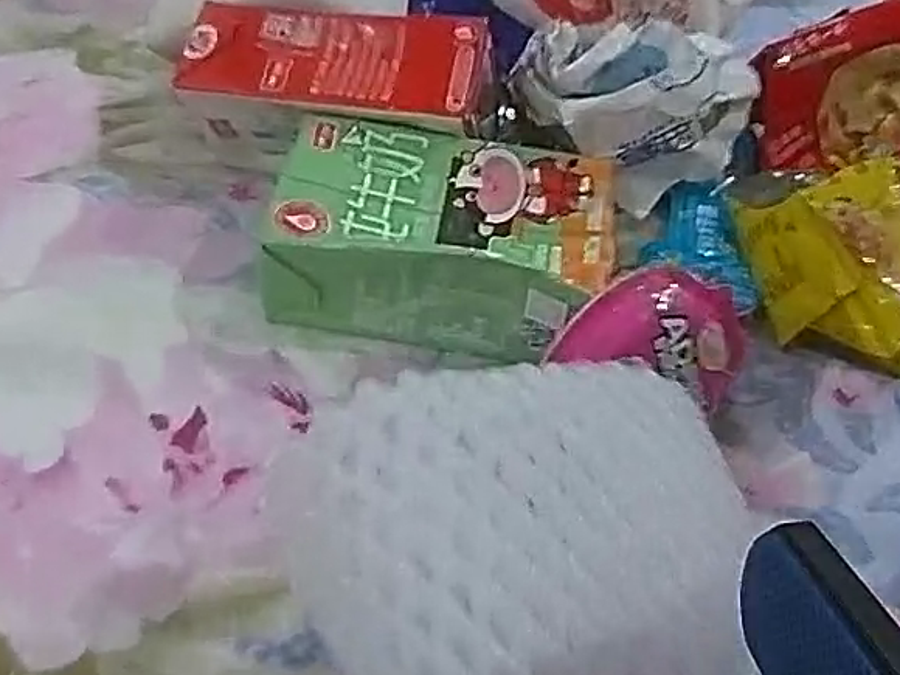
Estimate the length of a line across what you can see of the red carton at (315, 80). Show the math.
True size ≈ 8.6 cm
Edge pixels: (176, 72), (486, 90)
Apparent size = √((486 - 176)² + (90 - 72)²) = 311 px
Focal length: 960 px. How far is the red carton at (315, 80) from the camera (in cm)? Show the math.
Distance from the camera = focal length × true size / apparent size = 960 × 8.6 / 311 = 26.5 cm
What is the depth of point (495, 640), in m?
0.12
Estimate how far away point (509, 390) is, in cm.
15.0
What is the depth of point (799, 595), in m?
0.09
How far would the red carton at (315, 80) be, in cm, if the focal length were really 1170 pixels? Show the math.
Distance from the camera = focal length × true size / apparent size = 1170 × 8.6 / 311 = 32.4 cm
